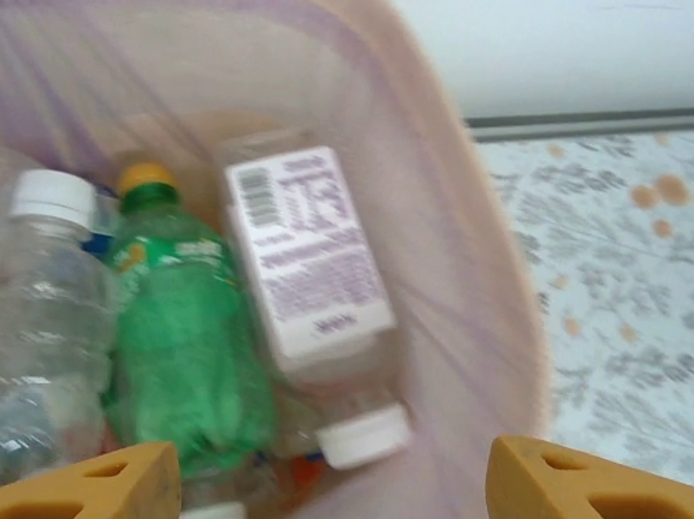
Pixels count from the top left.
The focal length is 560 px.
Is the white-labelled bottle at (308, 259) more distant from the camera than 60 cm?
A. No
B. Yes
A. No
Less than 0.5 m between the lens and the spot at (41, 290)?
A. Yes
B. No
A. Yes
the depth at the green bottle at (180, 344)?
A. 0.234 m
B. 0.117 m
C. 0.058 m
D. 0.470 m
A. 0.234 m
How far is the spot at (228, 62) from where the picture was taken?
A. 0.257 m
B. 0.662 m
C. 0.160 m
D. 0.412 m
A. 0.257 m
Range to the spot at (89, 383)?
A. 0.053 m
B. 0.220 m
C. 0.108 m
B. 0.220 m
